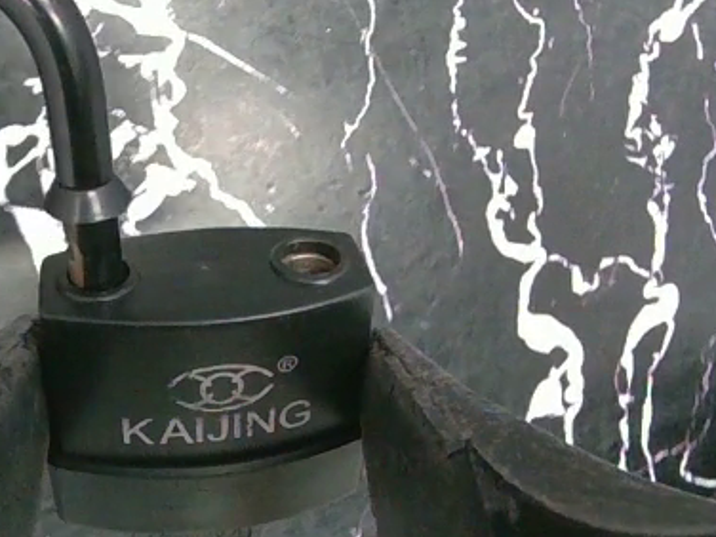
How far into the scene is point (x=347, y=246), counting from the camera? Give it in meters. Approximately 0.138 m
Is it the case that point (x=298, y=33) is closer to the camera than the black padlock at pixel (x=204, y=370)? Nope
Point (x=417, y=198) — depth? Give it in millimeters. Approximately 249 mm
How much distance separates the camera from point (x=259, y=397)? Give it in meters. Approximately 0.130 m
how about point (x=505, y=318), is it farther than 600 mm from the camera Nope
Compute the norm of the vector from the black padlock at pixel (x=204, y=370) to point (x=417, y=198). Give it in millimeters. Approximately 136 mm
